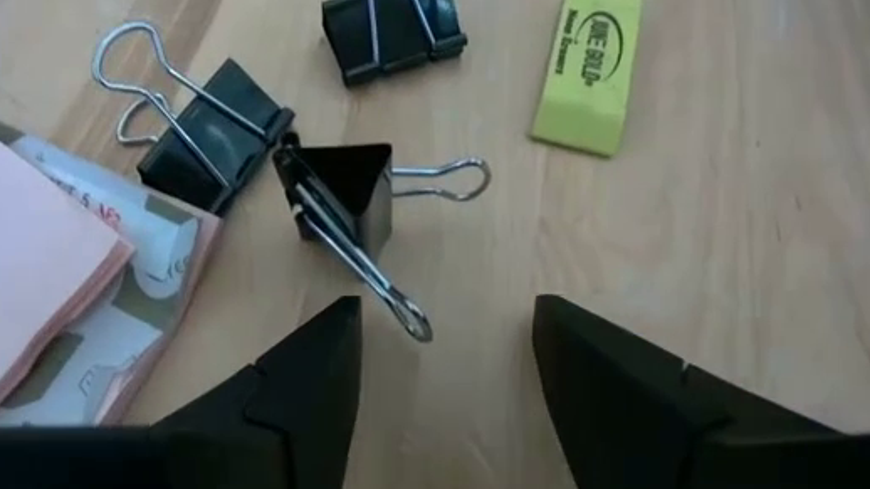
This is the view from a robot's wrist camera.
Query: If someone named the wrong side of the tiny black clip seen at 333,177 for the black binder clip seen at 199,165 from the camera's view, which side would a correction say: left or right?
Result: Left
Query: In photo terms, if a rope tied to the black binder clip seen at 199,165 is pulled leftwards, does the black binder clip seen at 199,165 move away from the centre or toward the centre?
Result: Away from the centre
